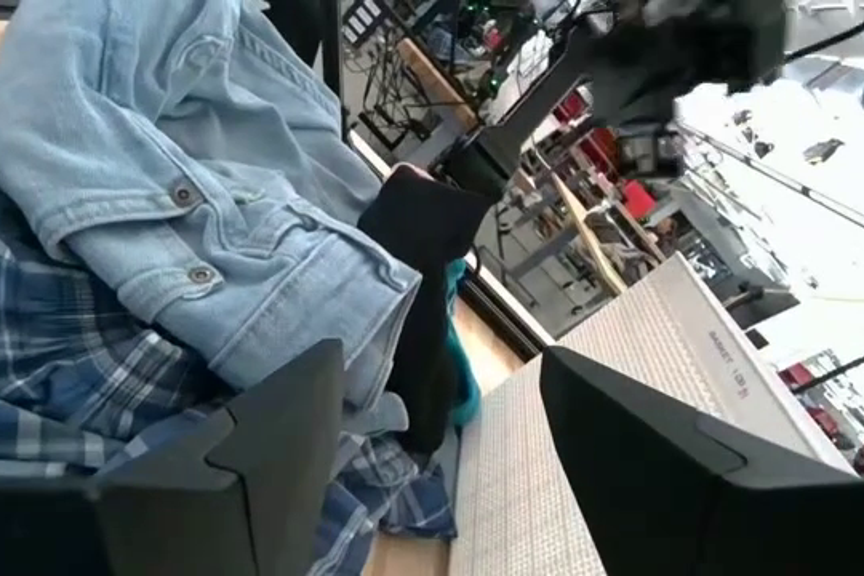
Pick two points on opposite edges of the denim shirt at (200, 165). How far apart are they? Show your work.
Real size ≈ 20.1 cm
Edge pixels: (8, 29), (406, 311)
Apparent size = sqrt((406 - 8)^2 + (311 - 29)^2) = 488 px
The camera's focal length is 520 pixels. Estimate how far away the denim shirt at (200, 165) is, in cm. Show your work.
Distance = focal length * real size / apparent size = 520 * 20.1 / 488 = 21.4 cm
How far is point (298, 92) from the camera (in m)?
0.33
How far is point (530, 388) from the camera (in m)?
0.39
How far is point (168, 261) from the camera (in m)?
0.19
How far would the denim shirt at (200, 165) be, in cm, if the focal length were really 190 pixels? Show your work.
Distance = focal length * real size / apparent size = 190 * 20.1 / 488 = 7.8 cm
